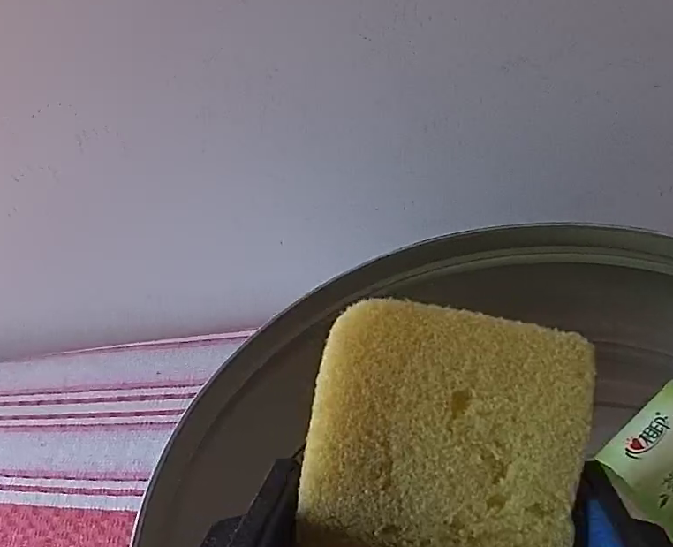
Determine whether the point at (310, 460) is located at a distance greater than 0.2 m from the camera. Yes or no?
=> No
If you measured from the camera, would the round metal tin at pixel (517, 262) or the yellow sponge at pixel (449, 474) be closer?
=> Between the round metal tin at pixel (517, 262) and the yellow sponge at pixel (449, 474), the one that comes first in depth is the yellow sponge.
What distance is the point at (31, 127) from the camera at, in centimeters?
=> The z-distance from the camera to the point at (31, 127) is 22.3 cm.
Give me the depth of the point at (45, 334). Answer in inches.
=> The point at (45, 334) sits 11.5 in from the camera.
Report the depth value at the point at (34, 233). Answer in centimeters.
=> From the lens, the point at (34, 233) is about 25.4 cm away.
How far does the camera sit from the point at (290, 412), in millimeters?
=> Along the camera's viewing axis, the point at (290, 412) is 166 mm out.
